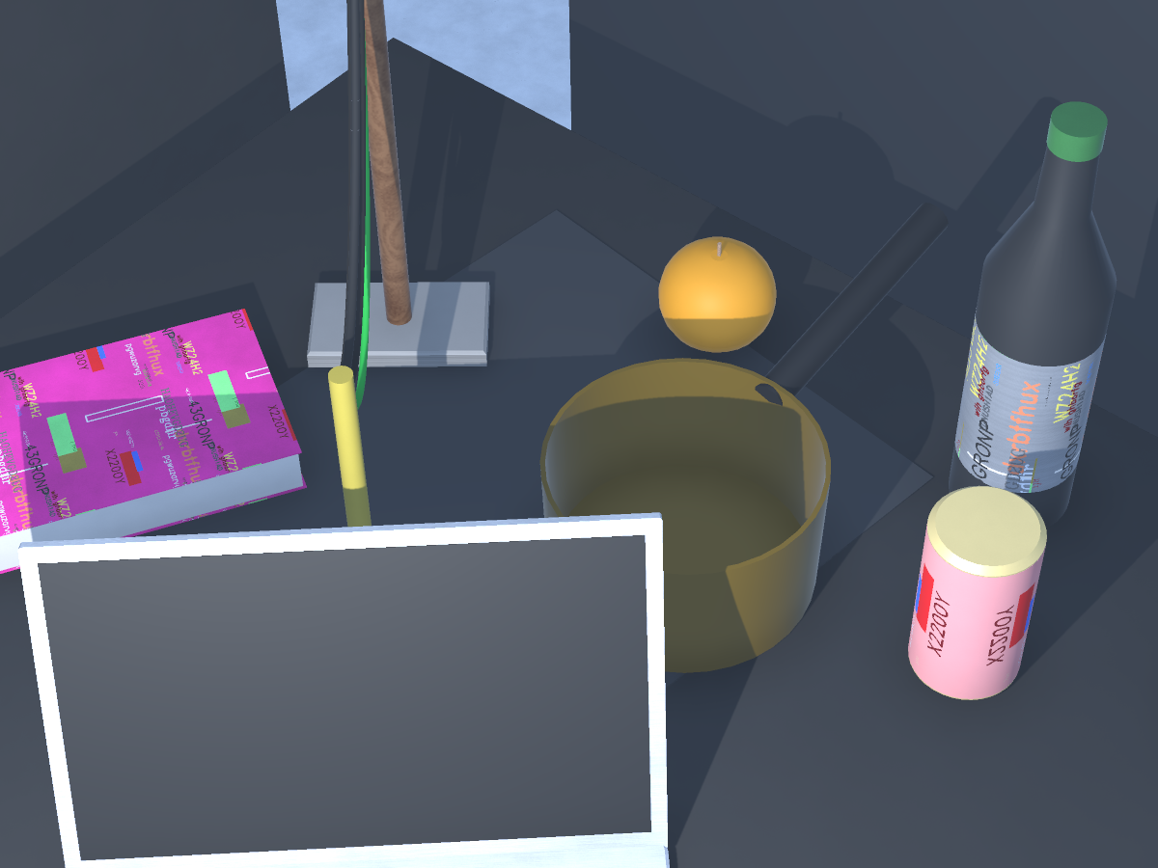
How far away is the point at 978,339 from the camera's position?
52.94 inches

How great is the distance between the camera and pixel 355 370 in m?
1.230

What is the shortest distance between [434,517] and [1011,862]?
16.35 inches

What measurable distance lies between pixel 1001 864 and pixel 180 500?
0.543 metres

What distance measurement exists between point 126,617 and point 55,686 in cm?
5.7

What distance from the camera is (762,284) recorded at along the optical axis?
1.500 m

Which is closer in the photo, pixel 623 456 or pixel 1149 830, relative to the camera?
pixel 1149 830

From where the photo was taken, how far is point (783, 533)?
56.20 inches

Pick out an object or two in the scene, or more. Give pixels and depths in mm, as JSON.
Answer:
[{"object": "pot", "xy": [721, 472], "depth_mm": 1463}, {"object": "bottle", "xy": [1039, 330], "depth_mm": 1302}]

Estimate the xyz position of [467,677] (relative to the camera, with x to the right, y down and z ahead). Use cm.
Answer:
(-5.9, 12.9, 121.8)

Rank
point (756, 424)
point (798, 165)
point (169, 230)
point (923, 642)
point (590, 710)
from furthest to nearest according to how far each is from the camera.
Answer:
point (798, 165) → point (169, 230) → point (756, 424) → point (923, 642) → point (590, 710)

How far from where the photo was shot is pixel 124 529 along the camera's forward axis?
1.433 metres

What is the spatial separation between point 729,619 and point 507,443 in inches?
9.10

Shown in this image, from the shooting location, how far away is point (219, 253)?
1.615 meters

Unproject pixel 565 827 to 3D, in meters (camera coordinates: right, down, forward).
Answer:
(-0.008, 0.216, 1.261)

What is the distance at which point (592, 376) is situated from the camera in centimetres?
152.7

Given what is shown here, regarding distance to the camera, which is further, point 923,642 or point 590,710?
point 923,642

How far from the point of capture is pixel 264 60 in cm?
190.1
